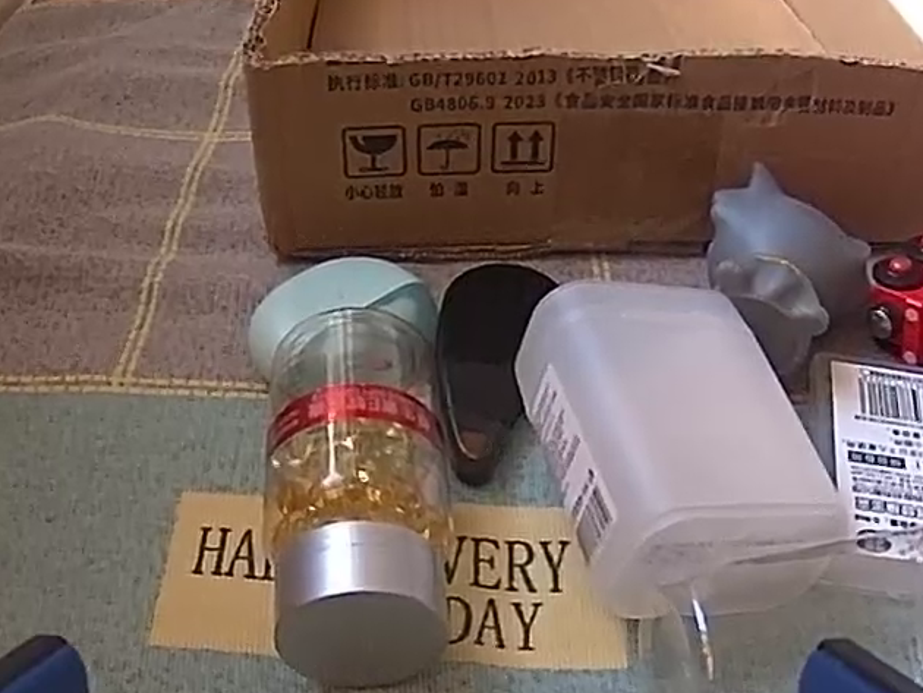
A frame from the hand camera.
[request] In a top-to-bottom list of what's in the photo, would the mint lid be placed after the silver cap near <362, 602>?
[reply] No.
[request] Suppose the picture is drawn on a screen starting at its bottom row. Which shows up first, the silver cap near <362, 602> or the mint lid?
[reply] The silver cap.
